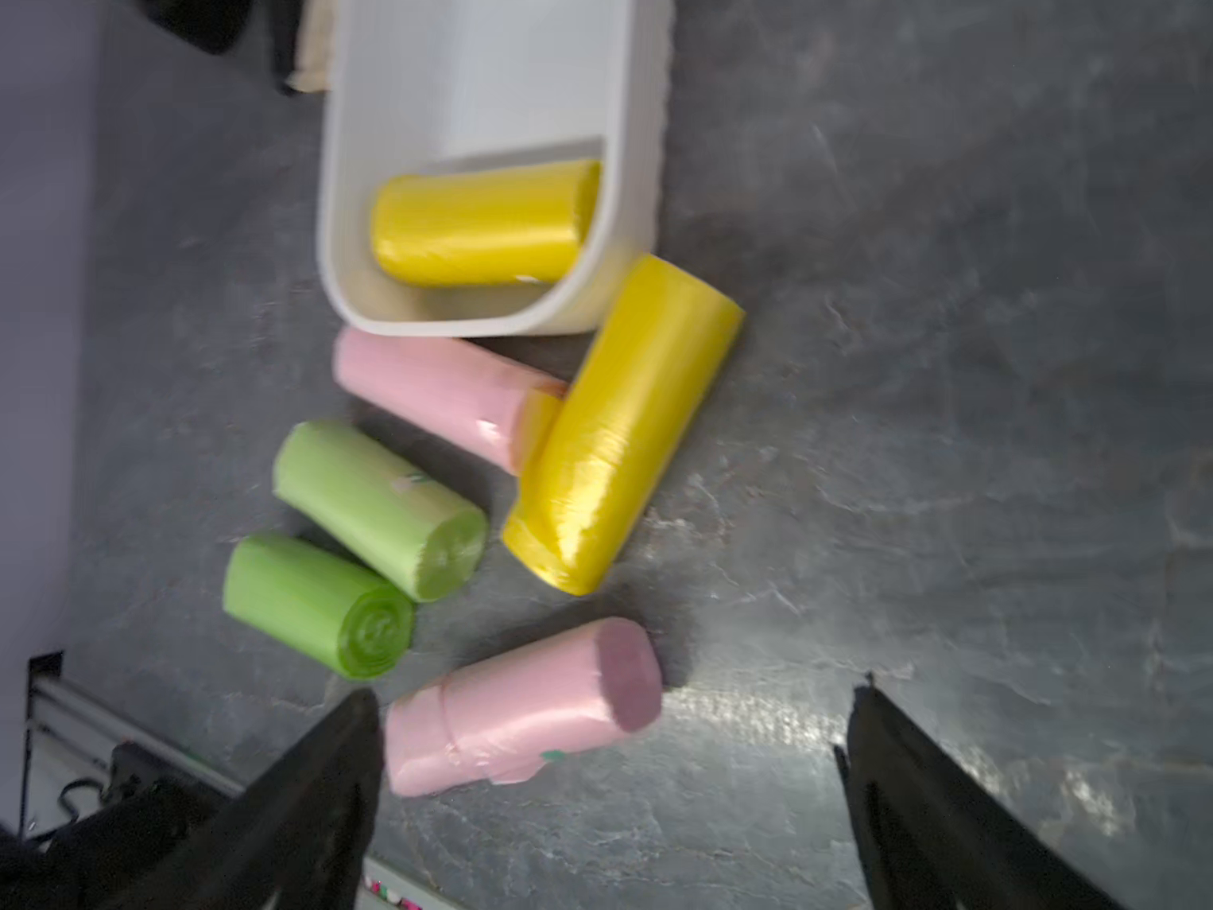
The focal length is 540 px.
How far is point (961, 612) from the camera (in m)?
0.189
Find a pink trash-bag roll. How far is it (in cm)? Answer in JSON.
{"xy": [570, 693], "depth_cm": 20.7}
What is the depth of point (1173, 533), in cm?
16.6
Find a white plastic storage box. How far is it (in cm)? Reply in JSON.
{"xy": [501, 60], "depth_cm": 29.8}
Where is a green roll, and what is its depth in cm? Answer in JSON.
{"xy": [401, 520], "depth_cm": 26.0}
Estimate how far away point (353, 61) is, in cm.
26.8
